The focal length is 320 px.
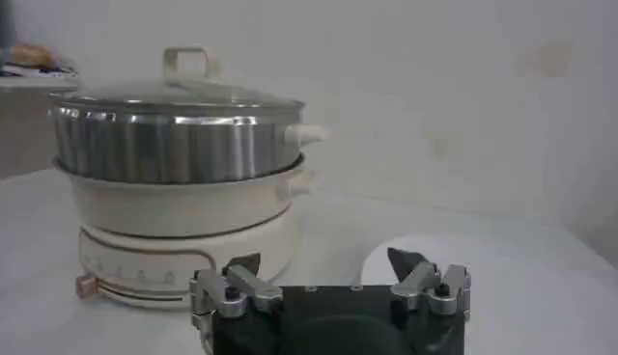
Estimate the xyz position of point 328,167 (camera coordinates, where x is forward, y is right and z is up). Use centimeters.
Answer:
(75.5, 4.2, 3.5)

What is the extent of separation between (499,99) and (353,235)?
1.322ft

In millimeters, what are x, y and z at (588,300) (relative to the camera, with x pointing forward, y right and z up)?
(402, 358, -153)

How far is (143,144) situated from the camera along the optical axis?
0.913 ft

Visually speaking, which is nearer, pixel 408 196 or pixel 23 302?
pixel 23 302

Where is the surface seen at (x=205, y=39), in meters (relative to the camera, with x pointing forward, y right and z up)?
(0.751, -0.255, 0.343)

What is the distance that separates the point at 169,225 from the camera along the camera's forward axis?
305 millimetres

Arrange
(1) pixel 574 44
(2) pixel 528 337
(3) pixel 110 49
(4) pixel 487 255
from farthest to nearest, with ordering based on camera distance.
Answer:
(3) pixel 110 49, (1) pixel 574 44, (4) pixel 487 255, (2) pixel 528 337

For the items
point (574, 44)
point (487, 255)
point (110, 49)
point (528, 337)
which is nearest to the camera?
point (528, 337)

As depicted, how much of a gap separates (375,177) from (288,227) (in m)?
0.379

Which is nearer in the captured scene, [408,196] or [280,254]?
[280,254]

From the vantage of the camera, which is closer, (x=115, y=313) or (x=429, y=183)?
(x=115, y=313)

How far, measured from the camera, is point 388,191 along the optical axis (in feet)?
2.397

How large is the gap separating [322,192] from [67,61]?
31.89 inches

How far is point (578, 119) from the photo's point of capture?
0.595m

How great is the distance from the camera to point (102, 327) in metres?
0.315

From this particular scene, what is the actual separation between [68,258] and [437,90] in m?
0.702

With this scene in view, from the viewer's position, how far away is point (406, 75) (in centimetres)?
65.7

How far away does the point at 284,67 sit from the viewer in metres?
0.720

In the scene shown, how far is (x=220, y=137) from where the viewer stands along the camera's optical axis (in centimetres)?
29.6

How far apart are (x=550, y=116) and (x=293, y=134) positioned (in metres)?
0.556

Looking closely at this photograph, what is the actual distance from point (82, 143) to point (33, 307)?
202 mm

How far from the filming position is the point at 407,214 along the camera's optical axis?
0.655 m
